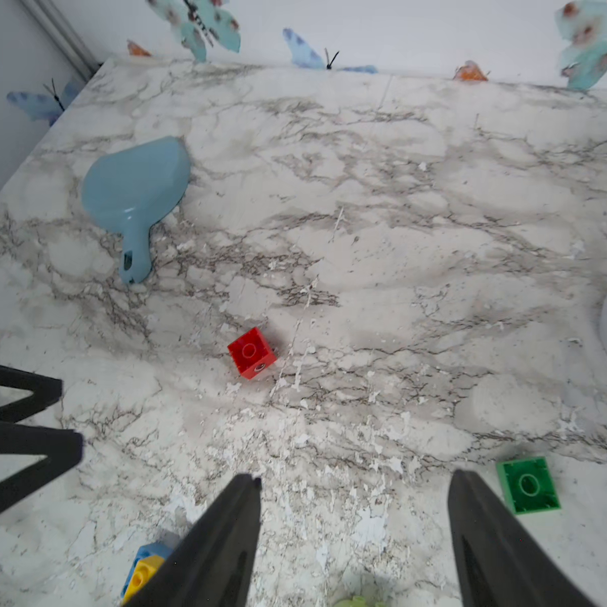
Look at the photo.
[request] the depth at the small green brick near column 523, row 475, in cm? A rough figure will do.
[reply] Close to 25 cm.
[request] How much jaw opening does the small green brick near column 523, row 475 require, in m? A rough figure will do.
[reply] It's about 0.04 m across.
